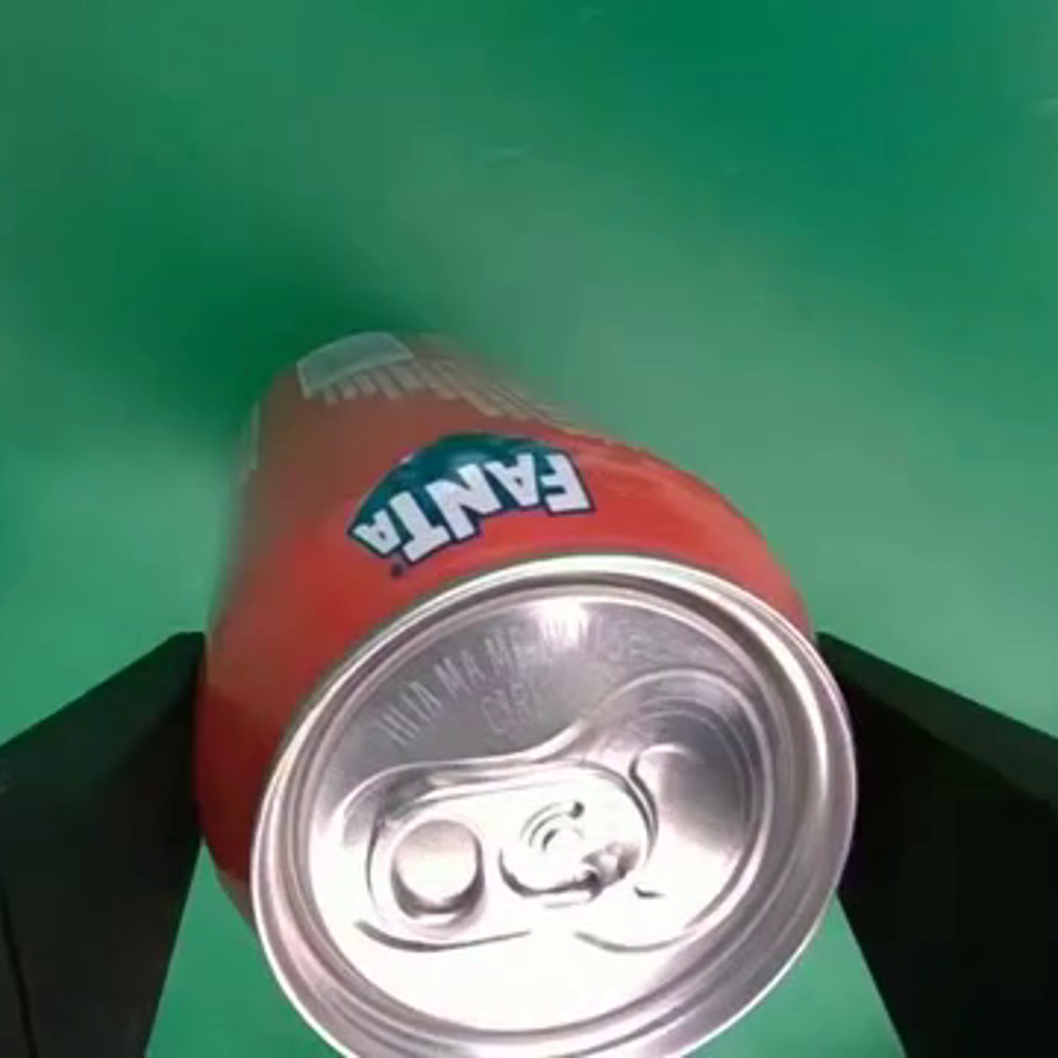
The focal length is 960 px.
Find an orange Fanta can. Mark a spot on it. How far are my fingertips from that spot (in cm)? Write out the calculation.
Where the fingertips would meet: pixel (526, 685), depth ≈ 10.9 cm
Orange Fanta can: pixel (512, 739), depth ≈ 7.9 cm
Ahead = object depth - fingertip depth = 7.9 - 10.9 = -3.0 cm
Right of the fingertips ≈ -0.4 cm
Down from the fingertips ≈ -0.1 cm
Distance = √(ahead² + right² + down²) = √((-3.0)² + (-0.4)² + (-0.1)²) = 3.0 cm
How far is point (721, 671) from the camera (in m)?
0.079
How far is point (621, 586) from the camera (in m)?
0.076
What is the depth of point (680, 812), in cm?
8.3
